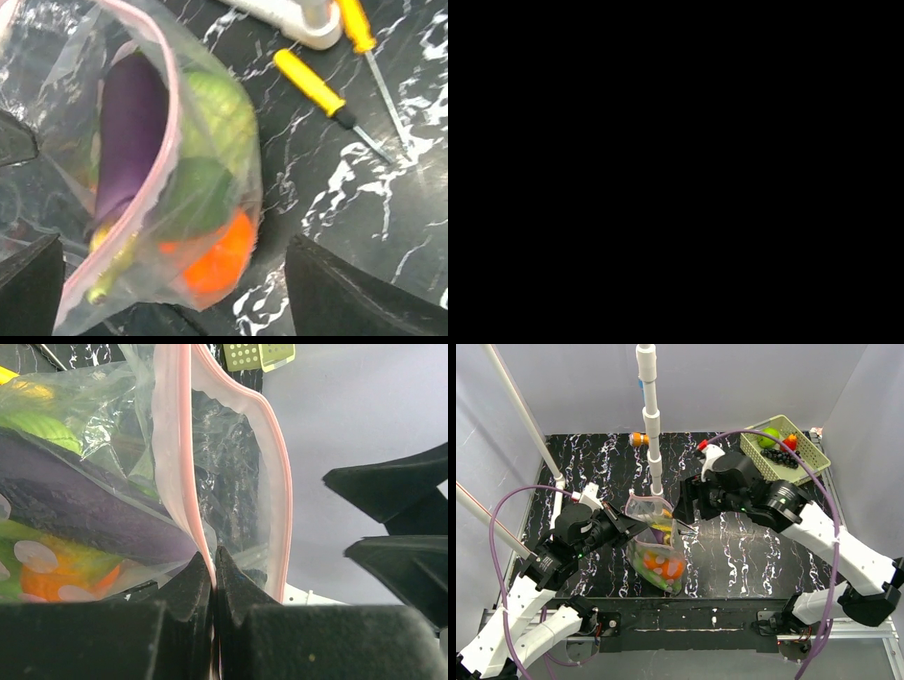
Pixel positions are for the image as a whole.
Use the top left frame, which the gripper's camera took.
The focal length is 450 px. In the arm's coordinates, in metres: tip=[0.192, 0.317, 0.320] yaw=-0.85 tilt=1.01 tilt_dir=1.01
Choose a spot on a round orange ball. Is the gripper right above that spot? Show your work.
Round orange ball: pixel (221, 257)
Going straight down, the gripper lands at: (308, 224)
Gap right in the picture ≈ -0.040 m
Gap up in the picture ≈ -0.020 m
Picture right, in the arm's axes = (cos(yaw), sin(yaw)) = (cos(-0.85), sin(-0.85)) = (0.660, -0.751)
Picture up, in the arm's axes = (-sin(yaw), cos(yaw)) = (0.751, 0.660)
Move = gap right × picture right + gap up × picture up = -0.040 × (0.660, -0.751) + (-0.020) × (0.751, 0.660) = (-0.041, 0.017) m
New position = tip + move = (0.192, 0.317) + (-0.041, 0.017) = (0.151, 0.334) m
Length of the move = √((-0.041)² + 0.017²) = 0.044 m
Lined up (within 0.02 m)? 0.044 ≥ 0.02, so no
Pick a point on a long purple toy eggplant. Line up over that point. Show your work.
Long purple toy eggplant: pixel (131, 137)
Going straight down, the gripper lands at: (308, 224)
Gap right in the picture ≈ -0.061 m
Gap up in the picture ≈ 0.052 m
Picture right, in the arm's axes = (cos(yaw), sin(yaw)) = (cos(-0.85), sin(-0.85)) = (0.660, -0.751)
Picture up, in the arm's axes = (-sin(yaw), cos(yaw)) = (0.751, 0.660)
Move = gap right × picture right + gap up × picture up = -0.061 × (0.660, -0.751) + 0.052 × (0.751, 0.660) = (-0.001, 0.080) m
New position = tip + move = (0.192, 0.317) + (-0.001, 0.080) = (0.191, 0.397) m
Length of the move = √((-0.001)² + 0.080²) = 0.080 m
Lined up before the move (within 0.02 m)? 0.080 ≥ 0.02, so no
